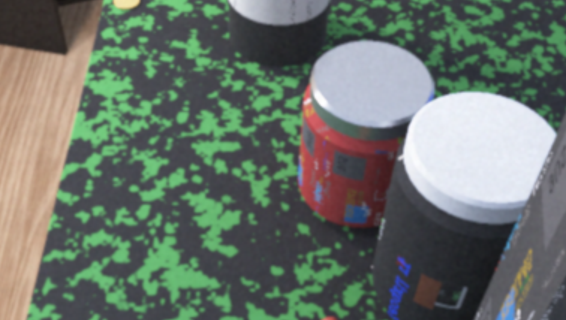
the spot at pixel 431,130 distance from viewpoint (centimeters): 37.0
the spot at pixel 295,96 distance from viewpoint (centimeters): 56.0
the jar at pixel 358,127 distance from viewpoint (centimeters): 41.6
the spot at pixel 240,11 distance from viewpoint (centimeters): 55.5
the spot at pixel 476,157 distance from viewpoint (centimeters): 36.0
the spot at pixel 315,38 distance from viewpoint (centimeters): 57.4
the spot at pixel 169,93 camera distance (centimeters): 55.8
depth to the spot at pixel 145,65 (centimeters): 57.7
